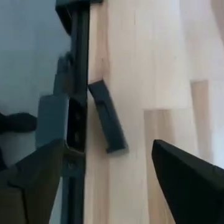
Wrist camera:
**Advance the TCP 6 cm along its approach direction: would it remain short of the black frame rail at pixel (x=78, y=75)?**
yes

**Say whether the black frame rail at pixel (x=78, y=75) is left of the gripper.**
yes

